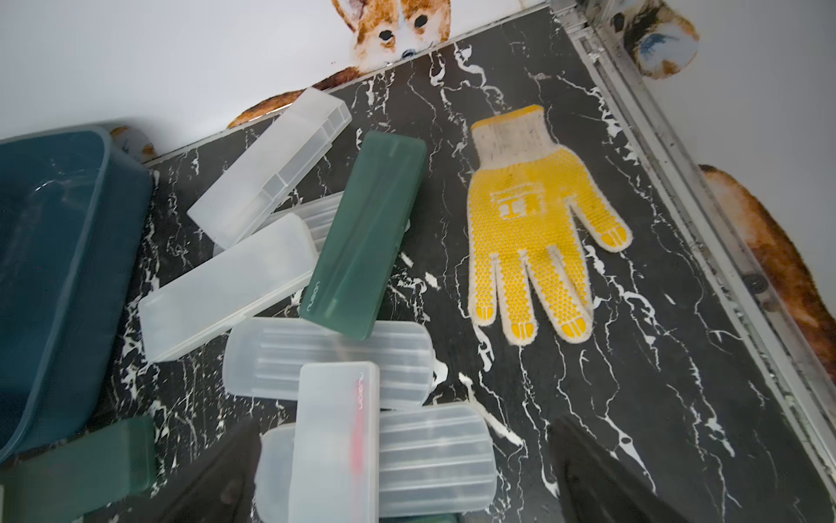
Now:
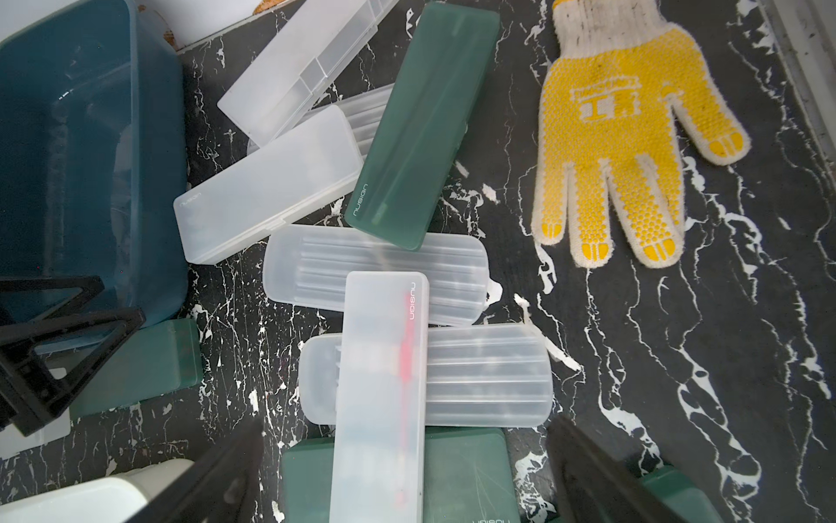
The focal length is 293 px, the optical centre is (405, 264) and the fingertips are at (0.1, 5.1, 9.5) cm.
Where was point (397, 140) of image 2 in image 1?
[345, 242]
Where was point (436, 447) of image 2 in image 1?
out of view
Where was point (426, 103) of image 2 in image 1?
[369, 211]
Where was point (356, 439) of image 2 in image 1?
out of view
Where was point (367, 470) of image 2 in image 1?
out of view
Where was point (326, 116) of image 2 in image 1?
[284, 223]
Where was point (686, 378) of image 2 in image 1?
[615, 445]
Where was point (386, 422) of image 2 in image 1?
[339, 517]
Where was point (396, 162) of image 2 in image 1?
[345, 261]
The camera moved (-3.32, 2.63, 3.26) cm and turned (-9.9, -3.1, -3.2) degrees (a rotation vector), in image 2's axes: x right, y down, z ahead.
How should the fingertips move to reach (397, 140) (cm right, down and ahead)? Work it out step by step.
Same point in image 1: (345, 242)
Lens distortion: small, but non-square pixels can throw off triangulation
Depth by eye: about 24.9 cm
Right of the camera: about -0.7 cm
Down from the camera: about -9.8 cm
From the fingertips = (right, down, depth) - fingertips = (-0.7, -9.8, 24.9) - (0.1, 5.1, 9.5) = (-0.8, -14.9, 15.4) cm
Would closing now pinch that exact spot? no
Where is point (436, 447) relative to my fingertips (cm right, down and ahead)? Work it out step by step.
Same point in image 1: out of view, so can't triangulate
Depth by eye: about 23.7 cm
Right of the camera: about 2.6 cm
Down from the camera: about 13.8 cm
From the fingertips = (right, down, depth) - fingertips = (2.6, 13.8, 23.7) - (0.1, 5.1, 9.5) = (2.5, 8.7, 14.2) cm
Would closing now pinch that exact spot? no
